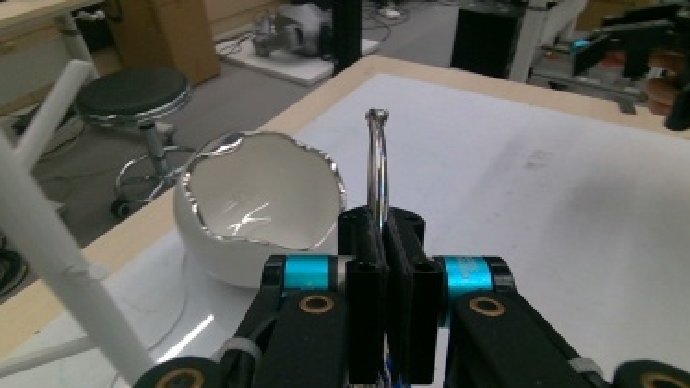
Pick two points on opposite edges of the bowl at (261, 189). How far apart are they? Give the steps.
Real size ≈ 13.6 cm
Edge pixels: (181, 237), (336, 169)
Size in pixels = √((336 - 181)² + (237 - 169)²) = 169 px
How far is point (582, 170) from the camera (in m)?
0.476
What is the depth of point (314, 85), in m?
2.209
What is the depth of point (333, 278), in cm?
8.4
